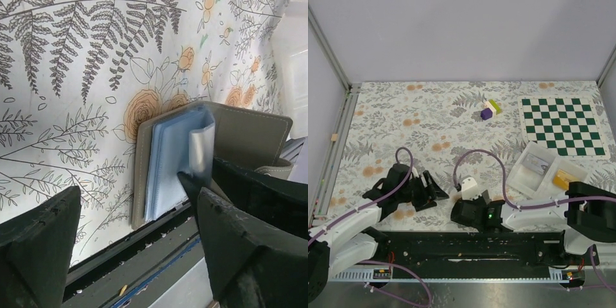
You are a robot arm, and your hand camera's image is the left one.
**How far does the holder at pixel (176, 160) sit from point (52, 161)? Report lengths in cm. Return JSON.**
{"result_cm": 10.7}

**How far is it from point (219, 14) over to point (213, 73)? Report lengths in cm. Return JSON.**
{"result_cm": 4.9}

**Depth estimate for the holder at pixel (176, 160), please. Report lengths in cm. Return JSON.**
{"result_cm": 23.0}

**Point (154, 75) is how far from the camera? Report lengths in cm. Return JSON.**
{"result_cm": 19.2}

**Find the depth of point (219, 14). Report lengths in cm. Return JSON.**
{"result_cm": 22.3}

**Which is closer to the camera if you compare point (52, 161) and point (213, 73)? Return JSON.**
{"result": "point (52, 161)"}

